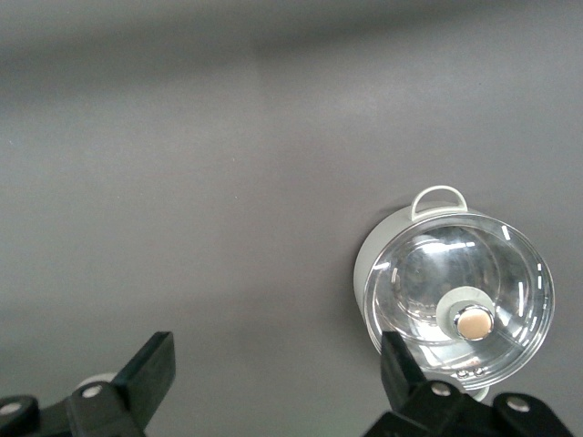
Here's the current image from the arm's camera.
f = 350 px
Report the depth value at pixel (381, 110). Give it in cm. 55.3 cm.
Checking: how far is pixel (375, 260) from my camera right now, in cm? 46.0 cm.
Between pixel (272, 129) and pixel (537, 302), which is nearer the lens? Pixel (537, 302).
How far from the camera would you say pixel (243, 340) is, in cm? 62.3 cm.
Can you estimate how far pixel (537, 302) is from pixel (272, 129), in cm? 44.9 cm.
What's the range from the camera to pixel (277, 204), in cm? 58.5 cm.
